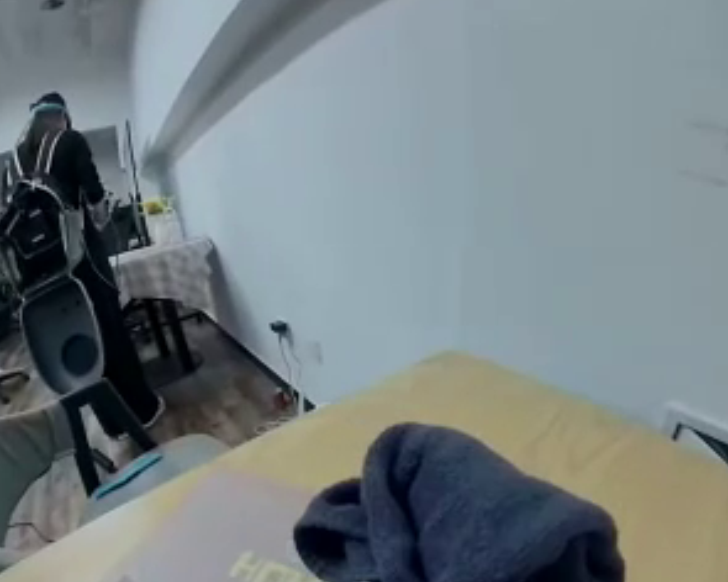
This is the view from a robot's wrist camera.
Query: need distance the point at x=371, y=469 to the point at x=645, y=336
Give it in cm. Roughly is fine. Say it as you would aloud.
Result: thirty-eight centimetres
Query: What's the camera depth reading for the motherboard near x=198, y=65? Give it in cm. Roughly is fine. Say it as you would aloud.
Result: no motherboard in view
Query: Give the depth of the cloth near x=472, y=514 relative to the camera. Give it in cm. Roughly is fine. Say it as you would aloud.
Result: eight centimetres
